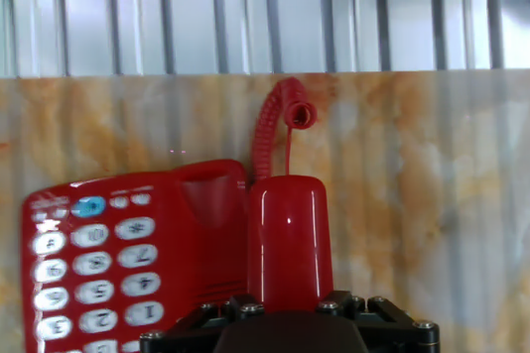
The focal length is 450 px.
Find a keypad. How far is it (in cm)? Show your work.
Pixel: (137, 256)
Edge pixels: (118, 258), (156, 253)
Apparent span = √((156 - 118)² + (258 - 253)²) = 38 px
True span ≈ 2.5 cm
Depth = focal length × true span / apparent span = 450 × 2.5 / 38 = 29.6 cm
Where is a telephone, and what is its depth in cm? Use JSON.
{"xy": [135, 236], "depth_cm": 30.2}
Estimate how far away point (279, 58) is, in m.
0.34
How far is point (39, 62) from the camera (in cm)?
34.3
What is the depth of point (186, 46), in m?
0.34
